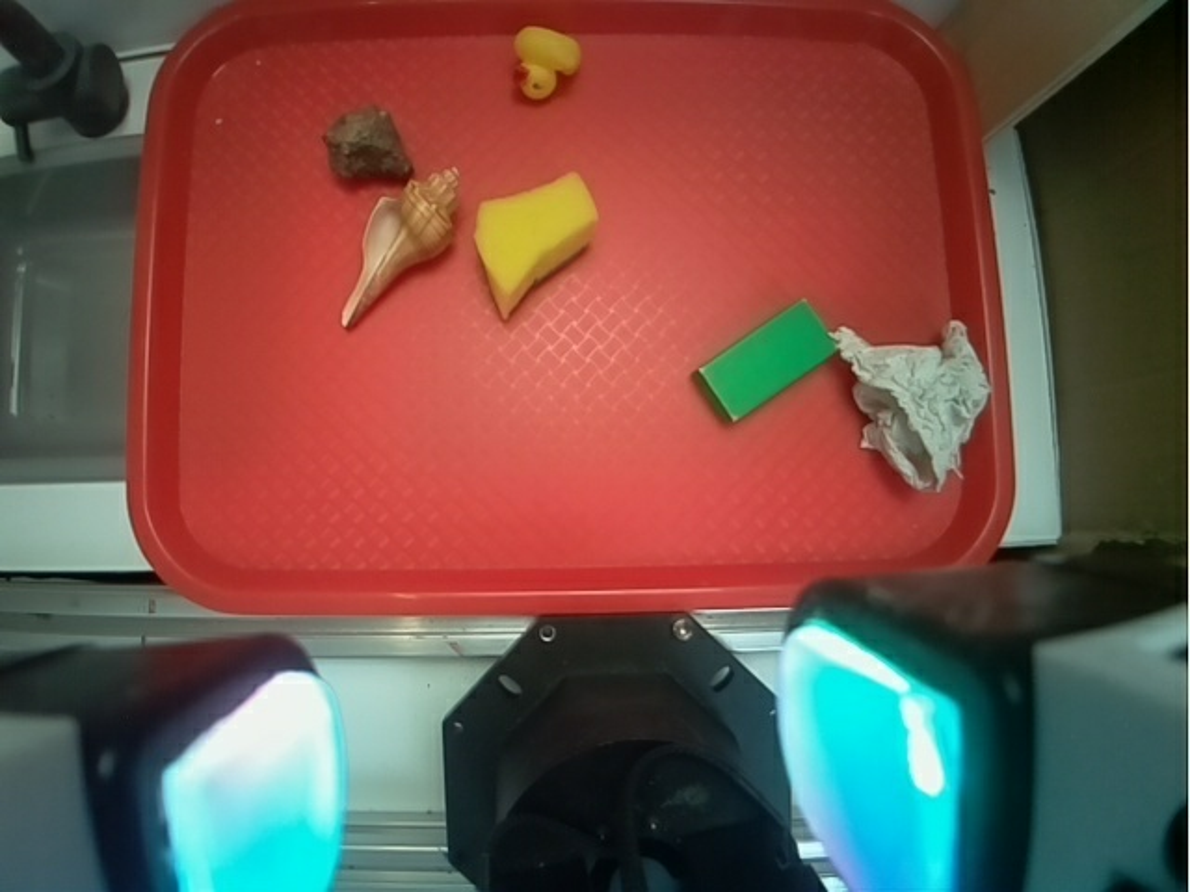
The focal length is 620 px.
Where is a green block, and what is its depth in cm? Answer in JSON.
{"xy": [765, 359], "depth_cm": 29.2}
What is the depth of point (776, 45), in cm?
31.3
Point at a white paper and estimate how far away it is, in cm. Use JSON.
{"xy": [915, 400], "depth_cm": 27.8}
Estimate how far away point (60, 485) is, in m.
0.31
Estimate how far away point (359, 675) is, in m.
0.29
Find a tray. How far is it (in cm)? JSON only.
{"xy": [465, 504], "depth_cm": 29.4}
